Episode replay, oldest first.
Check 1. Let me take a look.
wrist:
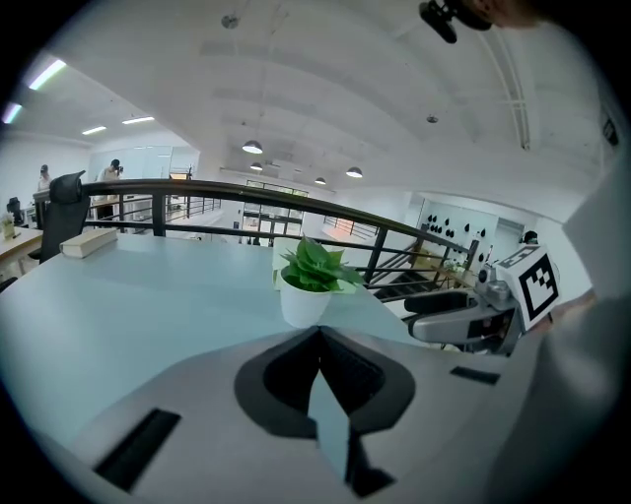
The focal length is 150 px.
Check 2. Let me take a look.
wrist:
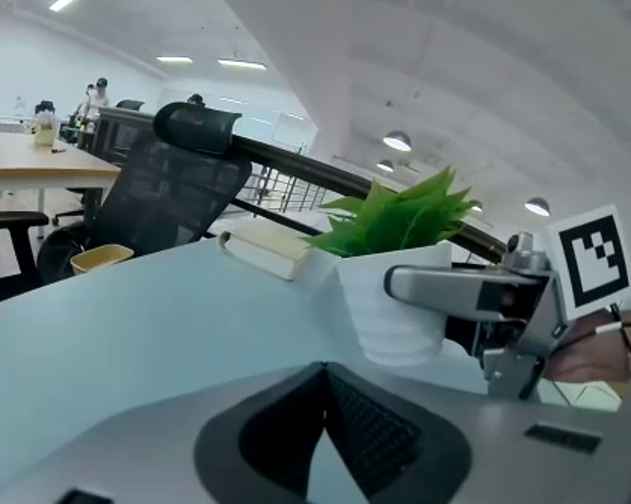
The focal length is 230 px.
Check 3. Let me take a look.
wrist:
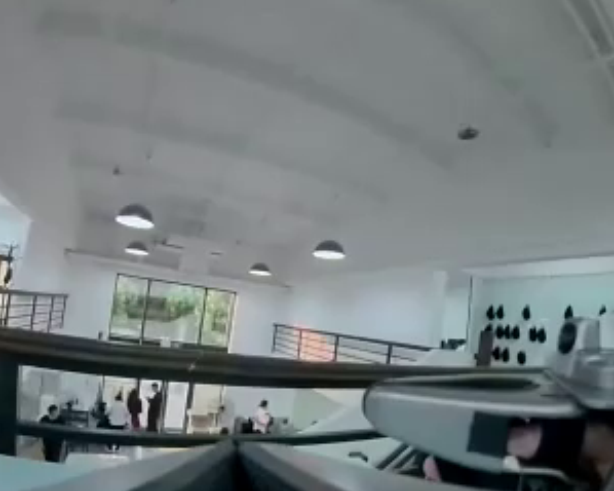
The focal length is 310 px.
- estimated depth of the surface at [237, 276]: 7.0m
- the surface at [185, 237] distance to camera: 6.4m
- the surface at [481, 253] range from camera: 4.1m
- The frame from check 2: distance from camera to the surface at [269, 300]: 0.3m
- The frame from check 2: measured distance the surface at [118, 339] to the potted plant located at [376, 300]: 0.2m
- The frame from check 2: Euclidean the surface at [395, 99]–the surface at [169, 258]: 5.3m
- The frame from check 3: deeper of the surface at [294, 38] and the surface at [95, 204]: The surface at [95, 204]
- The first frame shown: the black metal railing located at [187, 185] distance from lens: 0.5m
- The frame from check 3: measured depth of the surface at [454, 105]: 3.3m
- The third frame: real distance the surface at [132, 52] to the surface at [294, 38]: 1.7m
